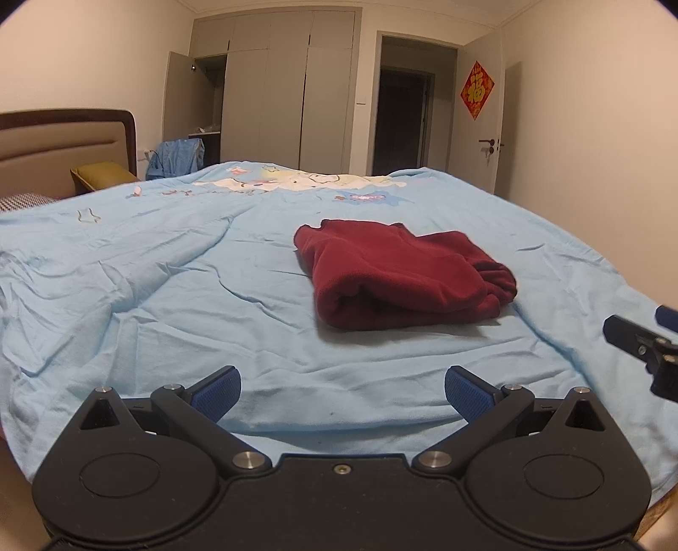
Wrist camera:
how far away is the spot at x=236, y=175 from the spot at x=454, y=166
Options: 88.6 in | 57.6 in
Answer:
88.6 in
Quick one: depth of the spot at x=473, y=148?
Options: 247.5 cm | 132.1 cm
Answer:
247.5 cm
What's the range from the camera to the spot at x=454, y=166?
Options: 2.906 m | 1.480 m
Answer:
2.906 m
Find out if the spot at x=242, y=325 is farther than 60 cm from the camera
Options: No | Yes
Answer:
No
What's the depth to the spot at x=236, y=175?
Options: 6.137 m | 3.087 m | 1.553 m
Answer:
1.553 m
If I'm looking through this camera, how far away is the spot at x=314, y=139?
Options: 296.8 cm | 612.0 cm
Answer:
296.8 cm
